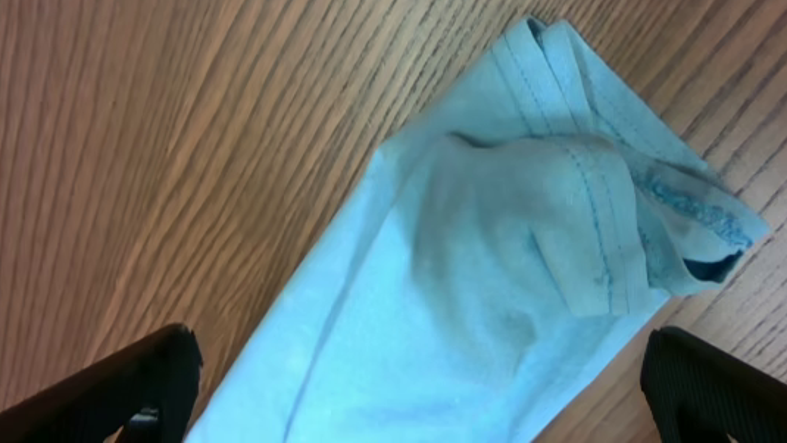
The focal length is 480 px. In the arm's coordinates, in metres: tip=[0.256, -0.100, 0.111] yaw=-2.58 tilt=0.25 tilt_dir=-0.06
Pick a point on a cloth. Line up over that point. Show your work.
Cloth: pixel (534, 215)
Spot straight below the gripper: (466, 216)
Error right in the image ≈ 0.023 m
Error up in the image ≈ 0.004 m
Image right, in the arm's axes = (cos(yaw), sin(yaw)) = (cos(-2.58), sin(-2.58)) = (-0.846, -0.533)
Image up, in the arm's axes = (-sin(yaw), cos(yaw)) = (0.533, -0.846)
Move = error right × image right + error up × image up = 0.023 × (-0.846, -0.533) + 0.004 × (0.533, -0.846) = (-0.017, -0.016) m
Target = tip + move = (0.256, -0.100) + (-0.017, -0.016) = (0.239, -0.116) m
Distance to move = √((-0.017)² + (-0.016)²) = 0.023 m
Lined up before moving (within 0.02 m)? 0.023 ≥ 0.02, so no
